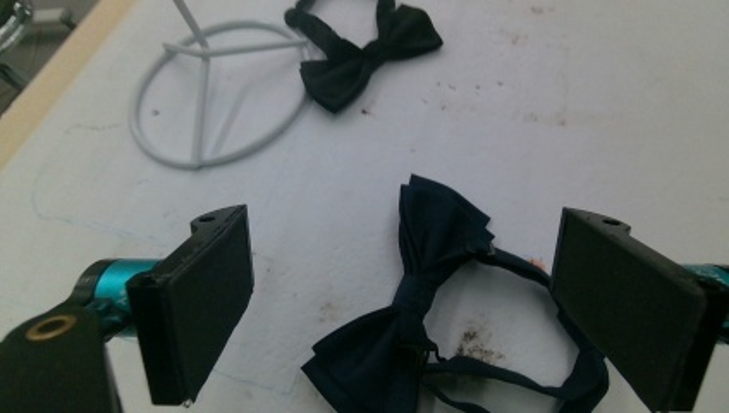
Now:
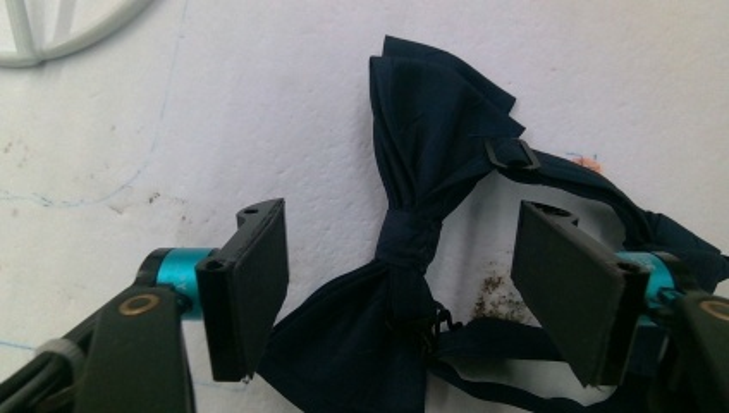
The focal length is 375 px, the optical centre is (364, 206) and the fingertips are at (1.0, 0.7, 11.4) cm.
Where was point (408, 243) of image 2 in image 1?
[414, 294]
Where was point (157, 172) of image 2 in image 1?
[257, 239]
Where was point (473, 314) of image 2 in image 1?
[455, 355]
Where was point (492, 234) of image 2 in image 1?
[472, 302]
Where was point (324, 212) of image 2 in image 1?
[361, 276]
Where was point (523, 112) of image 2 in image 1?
[495, 227]
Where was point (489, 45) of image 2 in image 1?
[475, 185]
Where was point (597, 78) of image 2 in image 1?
[543, 211]
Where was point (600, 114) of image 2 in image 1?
[545, 233]
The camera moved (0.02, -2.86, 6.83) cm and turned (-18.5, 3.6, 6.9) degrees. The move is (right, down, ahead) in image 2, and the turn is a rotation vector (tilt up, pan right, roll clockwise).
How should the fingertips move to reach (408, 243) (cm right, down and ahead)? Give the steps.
Same point in image 1: (414, 294)
Lens distortion: small
With the camera's turn undone = (414, 294) rotated by (18.5, -3.6, -6.9) degrees = (392, 166)
Parallax in y = 166 - 243 = -77 px
Pixels from centre = 166 - 206 = -40 px
Depth = (focal length * move down - pixels from centre * move ahead) / parallax = (375 * (-2.86) - (-40) * 6.83) / (-77) = (-1072.5 - (-273.2)) / (-77) = -799.3 / (-77) = 10.4 cm
Right of the camera = (x - centre x) * depth / focal length = (408 - 364) * 10.4 / 375 = 1.2 cm
Down from the camera = (y - centre y) * depth / focal length = (243 - 206) * 10.4 / 375 = 1.0 cm
From the fingertips = (right, down, depth) - fingertips = (1.2, 1.0, 10.4) - (1.0, 0.7, 11.4) = (0.2, 0.3, -1.0) cm
If I closed now, would that point be between the fingertips? yes
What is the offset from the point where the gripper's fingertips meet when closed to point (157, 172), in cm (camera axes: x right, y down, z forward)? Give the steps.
Same point in image 1: (257, 239)
Lens distortion: small
With the camera's turn undone = (257, 239) rotated by (18.5, -3.6, -6.9) degrees = (226, 131)
Parallax in x = 226 - 157 = 69 px
Pixels from centre = 226 - 364 = -138 px
Depth = (focal length * move right - pixels from centre * move ahead) / parallax = (375 * 0.02 - (-138) * 6.83) / 69 = (7.5 - (-942.54)) / 69 = 950.04 / 69 = 13.8 cm
Right of the camera = (x - centre x) * depth / focal length = (157 - 364) * 13.8 / 375 = -7.6 cm
Down from the camera = (y - centre y) * depth / focal length = (172 - 206) * 13.8 / 375 = -1.3 cm
From the fingertips = (right, down, depth) - fingertips = (-7.6, -1.3, 13.8) - (1.0, 0.7, 11.4) = (-8.6, -2.0, 2.4) cm
If I closed now, would that point be between the fingertips? no
